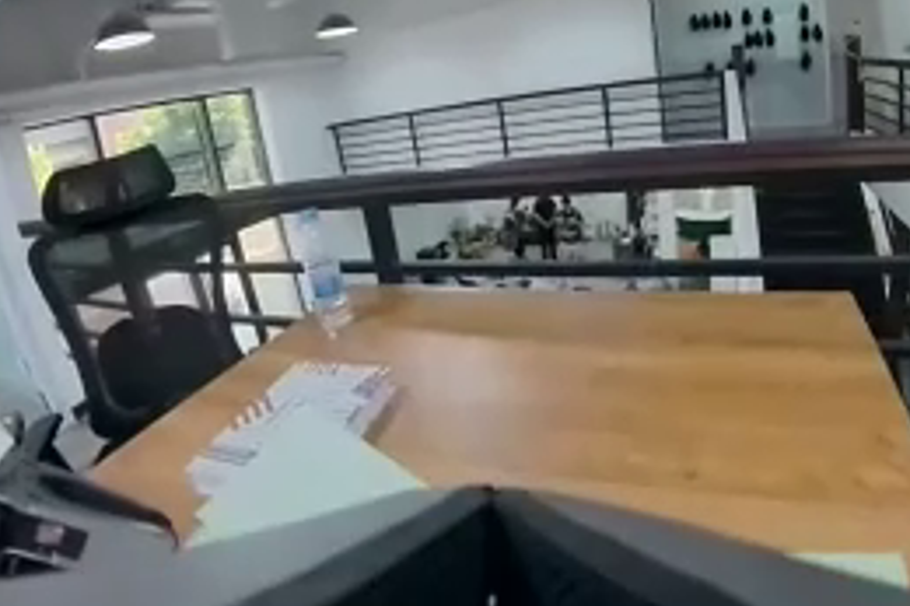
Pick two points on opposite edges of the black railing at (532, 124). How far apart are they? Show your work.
Actual span ≈ 562.8 cm
Opposite edges: (339, 145), (729, 104)
Span in pixels = √((729 − 339)² + (145 − 104)²) = 392 px
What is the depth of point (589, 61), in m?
6.661
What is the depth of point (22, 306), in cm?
195.1
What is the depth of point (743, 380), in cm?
63.6
